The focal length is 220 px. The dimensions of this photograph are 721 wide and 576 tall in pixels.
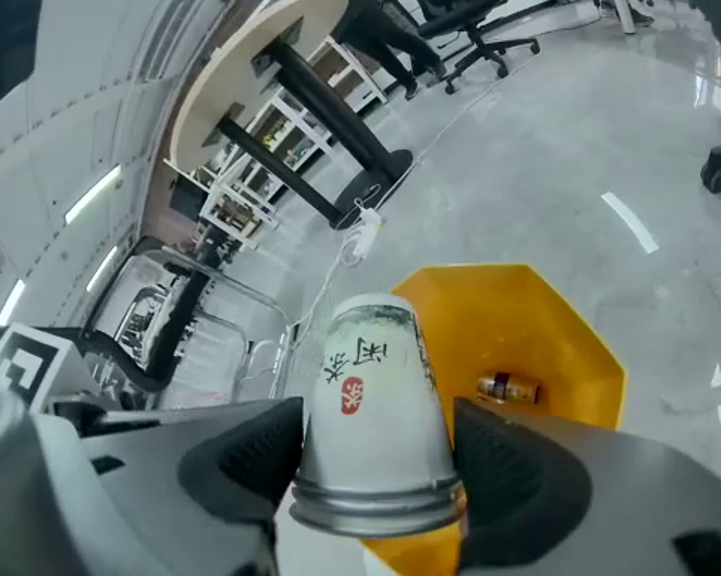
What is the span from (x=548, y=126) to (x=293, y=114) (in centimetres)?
300.5

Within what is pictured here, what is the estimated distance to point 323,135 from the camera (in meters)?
2.798

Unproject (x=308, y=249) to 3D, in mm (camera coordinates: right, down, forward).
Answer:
(-303, -228, 1303)

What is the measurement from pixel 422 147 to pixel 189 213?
5101 mm

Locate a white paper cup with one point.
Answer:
(368, 407)

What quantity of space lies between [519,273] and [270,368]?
995 millimetres

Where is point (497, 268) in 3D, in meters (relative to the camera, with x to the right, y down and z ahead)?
(0.100, -0.015, 0.149)

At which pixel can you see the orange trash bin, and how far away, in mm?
(548, 326), 156 mm

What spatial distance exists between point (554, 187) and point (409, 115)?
145.0 cm

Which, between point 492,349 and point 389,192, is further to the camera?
point 389,192

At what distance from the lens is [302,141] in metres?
3.079

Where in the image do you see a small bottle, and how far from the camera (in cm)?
(510, 391), 28.8 cm

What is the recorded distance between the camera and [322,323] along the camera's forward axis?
0.810 metres

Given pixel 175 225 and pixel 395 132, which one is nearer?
pixel 395 132

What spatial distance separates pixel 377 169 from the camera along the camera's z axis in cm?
119.2

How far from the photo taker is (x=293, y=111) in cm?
247.7

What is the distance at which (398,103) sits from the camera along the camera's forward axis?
73.61 inches

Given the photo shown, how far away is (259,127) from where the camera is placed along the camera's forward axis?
113.58 inches

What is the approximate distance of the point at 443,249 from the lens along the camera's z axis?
1.921ft

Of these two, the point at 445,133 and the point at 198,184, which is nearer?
the point at 445,133
